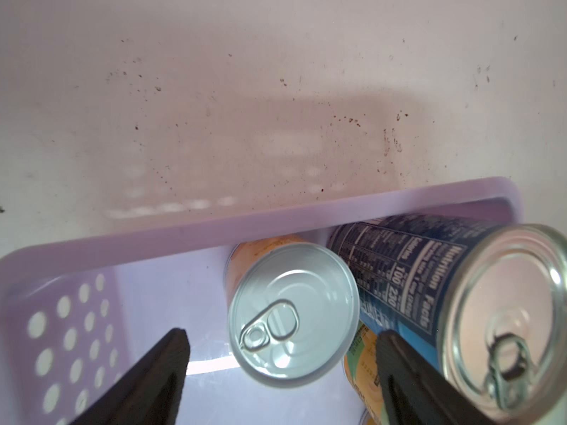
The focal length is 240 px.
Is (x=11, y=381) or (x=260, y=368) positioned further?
(x=260, y=368)

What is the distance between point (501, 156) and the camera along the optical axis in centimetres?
24.7

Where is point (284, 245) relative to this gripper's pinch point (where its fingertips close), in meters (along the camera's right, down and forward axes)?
(0.002, -0.033, 0.029)

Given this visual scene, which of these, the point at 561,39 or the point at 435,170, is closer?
the point at 435,170

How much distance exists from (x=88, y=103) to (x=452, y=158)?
0.299 metres

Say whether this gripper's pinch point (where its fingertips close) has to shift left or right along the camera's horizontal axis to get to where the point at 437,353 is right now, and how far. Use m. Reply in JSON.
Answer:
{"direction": "right", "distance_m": 0.063}

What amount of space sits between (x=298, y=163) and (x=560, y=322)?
0.528 feet

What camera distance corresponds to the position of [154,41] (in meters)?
0.157

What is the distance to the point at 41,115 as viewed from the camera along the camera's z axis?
5.61 inches

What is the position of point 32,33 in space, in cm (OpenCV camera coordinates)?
(-15.1, -10.1, 13.9)

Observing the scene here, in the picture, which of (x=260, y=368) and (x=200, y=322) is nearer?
(x=260, y=368)

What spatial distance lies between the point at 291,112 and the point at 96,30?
0.135m

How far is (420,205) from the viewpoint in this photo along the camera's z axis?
12.3cm

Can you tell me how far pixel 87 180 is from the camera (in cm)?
15.1

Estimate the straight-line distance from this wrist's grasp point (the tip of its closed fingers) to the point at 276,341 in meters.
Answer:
0.034

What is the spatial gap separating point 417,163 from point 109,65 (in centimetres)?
24.9

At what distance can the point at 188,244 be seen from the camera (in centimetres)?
9.4

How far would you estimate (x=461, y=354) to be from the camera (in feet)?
0.323

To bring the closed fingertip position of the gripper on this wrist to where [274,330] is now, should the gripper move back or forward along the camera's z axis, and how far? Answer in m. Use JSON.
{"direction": "forward", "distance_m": 0.031}

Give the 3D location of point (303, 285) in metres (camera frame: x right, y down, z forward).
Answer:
(0.011, 0.037, 0.129)

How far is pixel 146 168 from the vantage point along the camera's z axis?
160mm

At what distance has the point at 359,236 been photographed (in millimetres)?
164

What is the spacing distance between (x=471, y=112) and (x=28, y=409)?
350mm

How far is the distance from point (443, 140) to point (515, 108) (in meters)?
0.101

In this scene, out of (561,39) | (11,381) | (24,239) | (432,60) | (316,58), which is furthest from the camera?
(561,39)

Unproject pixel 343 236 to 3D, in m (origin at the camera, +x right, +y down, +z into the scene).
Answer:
(0.045, 0.017, 0.182)

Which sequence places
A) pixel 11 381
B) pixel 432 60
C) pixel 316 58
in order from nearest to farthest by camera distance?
pixel 11 381, pixel 316 58, pixel 432 60
